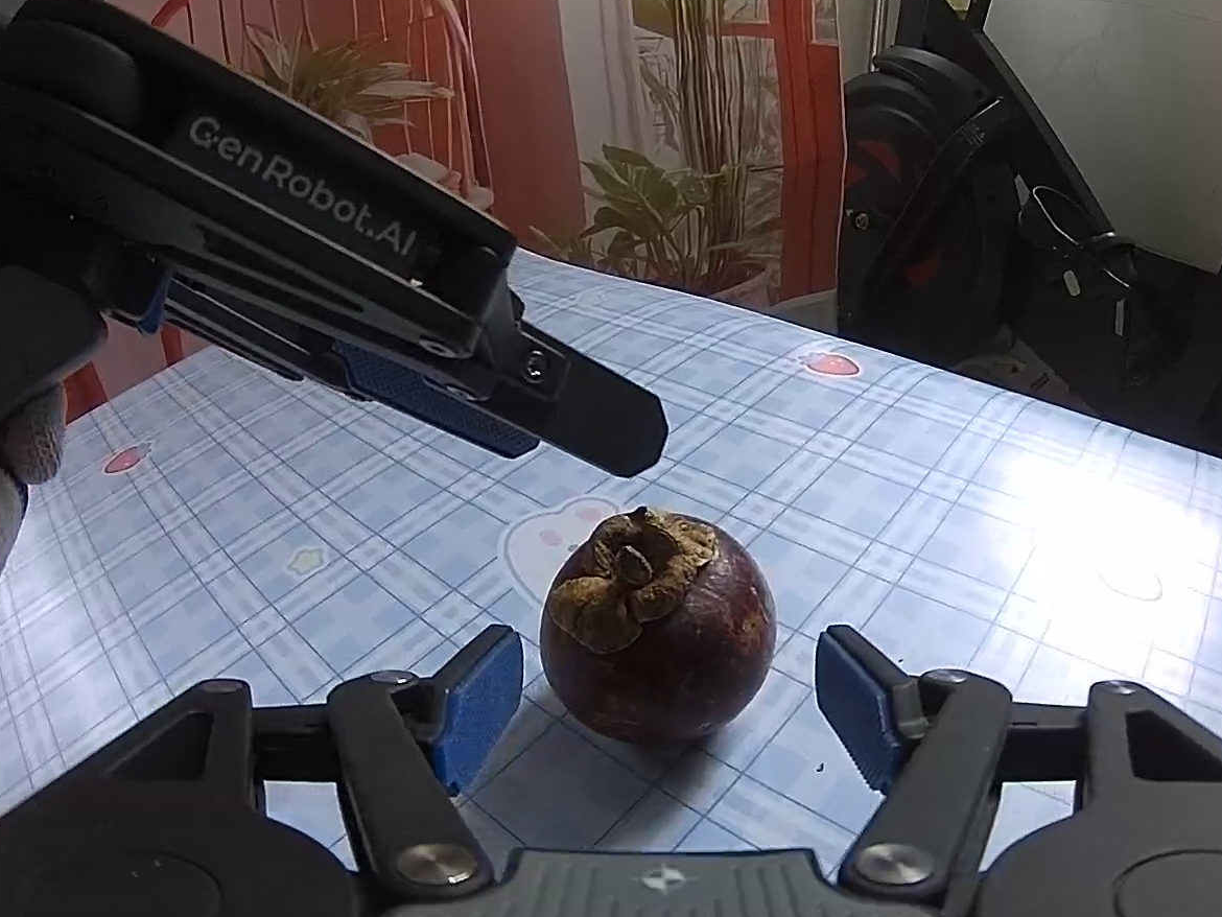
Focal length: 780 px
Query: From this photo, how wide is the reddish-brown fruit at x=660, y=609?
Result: Close to 5.5 centimeters.
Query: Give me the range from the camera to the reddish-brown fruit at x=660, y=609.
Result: Around 17.0 centimeters.
